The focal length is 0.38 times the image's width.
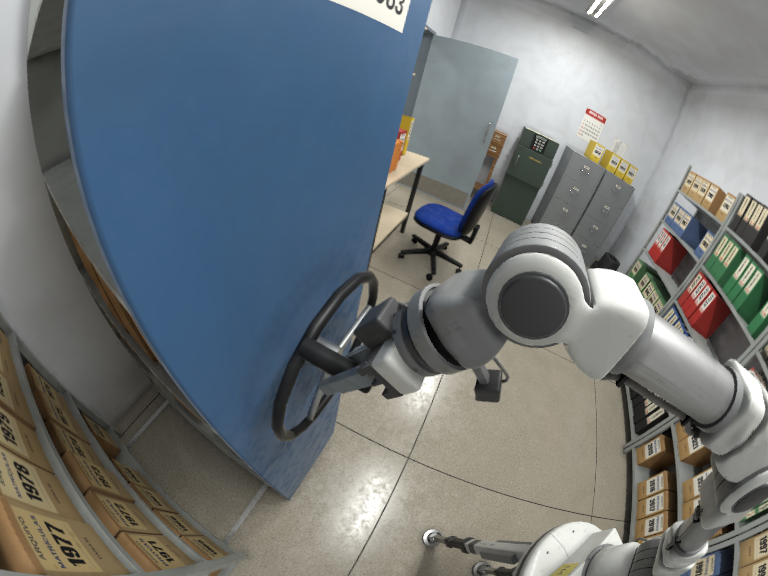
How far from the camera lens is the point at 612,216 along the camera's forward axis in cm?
285.4

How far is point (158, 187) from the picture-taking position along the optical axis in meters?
0.12

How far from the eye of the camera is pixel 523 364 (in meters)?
1.90

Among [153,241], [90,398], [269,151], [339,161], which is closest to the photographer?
[153,241]

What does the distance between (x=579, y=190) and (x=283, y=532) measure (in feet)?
13.81

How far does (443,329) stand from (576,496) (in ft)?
6.46

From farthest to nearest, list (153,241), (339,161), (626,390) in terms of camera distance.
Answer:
(626,390)
(339,161)
(153,241)

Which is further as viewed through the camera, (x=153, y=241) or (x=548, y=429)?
(x=548, y=429)

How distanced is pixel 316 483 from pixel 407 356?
4.251ft

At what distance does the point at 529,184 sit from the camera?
335.5cm

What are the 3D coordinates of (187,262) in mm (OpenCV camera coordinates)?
(-134, -17, 165)

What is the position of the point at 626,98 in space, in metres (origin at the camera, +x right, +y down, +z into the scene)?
(3.262, -2.549, 2.303)

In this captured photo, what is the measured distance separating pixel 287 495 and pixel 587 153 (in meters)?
4.46

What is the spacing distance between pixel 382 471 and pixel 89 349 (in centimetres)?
148.8

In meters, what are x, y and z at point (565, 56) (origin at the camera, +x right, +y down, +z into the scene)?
(2.396, -3.056, 2.405)

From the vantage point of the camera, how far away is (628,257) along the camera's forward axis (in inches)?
117.67

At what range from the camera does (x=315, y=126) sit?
22.6 cm

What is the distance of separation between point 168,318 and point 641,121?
486.4cm

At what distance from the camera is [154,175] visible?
113 millimetres

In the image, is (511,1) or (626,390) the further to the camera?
(511,1)

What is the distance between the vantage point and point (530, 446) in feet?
4.67

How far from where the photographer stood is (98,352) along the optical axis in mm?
819

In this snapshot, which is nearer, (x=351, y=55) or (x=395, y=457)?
(x=351, y=55)
